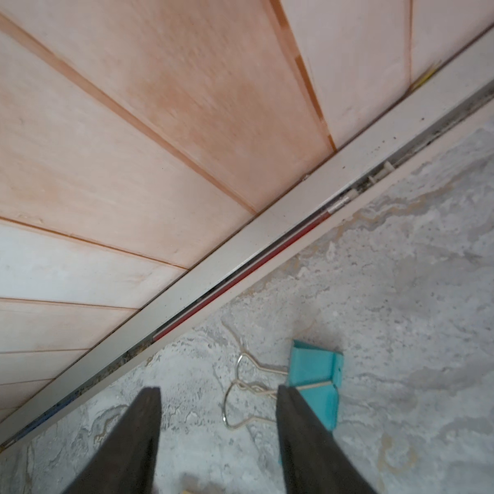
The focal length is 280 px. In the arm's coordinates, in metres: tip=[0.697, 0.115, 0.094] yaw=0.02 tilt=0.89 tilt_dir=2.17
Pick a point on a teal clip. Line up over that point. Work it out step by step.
Teal clip: at (313, 376)
Where the gripper would land: (289, 372)
Error right in the picture: about 0.013 m
Error up in the picture: about 0.001 m
Picture right, in the arm's axes = (cos(yaw), sin(yaw)) = (cos(0.02), sin(0.02)) = (1.000, 0.020)
Picture up, in the arm's axes = (-sin(yaw), cos(yaw)) = (-0.020, 1.000)
Move = error right * picture right + error up * picture up = 0.013 * (1.000, 0.020) + 0.001 * (-0.020, 1.000) = (0.013, 0.001) m
New position = tip + move = (0.697, 0.115) + (0.013, 0.001) = (0.710, 0.116) m
Distance to move = sqrt(0.013^2 + 0.001^2) = 0.013 m
Lined up before the move (within 0.02 m)? 0.013 < 0.02, so yes
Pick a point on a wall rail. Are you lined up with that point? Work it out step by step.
Wall rail: at (226, 260)
Where the gripper would land: (289, 372)
Error right in the picture: about -0.051 m
Error up in the picture: about 0.064 m
Picture right, in the arm's axes = (cos(yaw), sin(yaw)) = (cos(0.02), sin(0.02)) = (1.000, 0.020)
Picture up, in the arm's axes = (-sin(yaw), cos(yaw)) = (-0.020, 1.000)
Move = error right * picture right + error up * picture up = -0.051 * (1.000, 0.020) + 0.064 * (-0.020, 1.000) = (-0.052, 0.063) m
New position = tip + move = (0.697, 0.115) + (-0.052, 0.063) = (0.645, 0.178) m
Distance to move = sqrt((-0.052)^2 + 0.063^2) = 0.082 m
Lined up (within 0.02 m)? 0.082 >= 0.02, so no
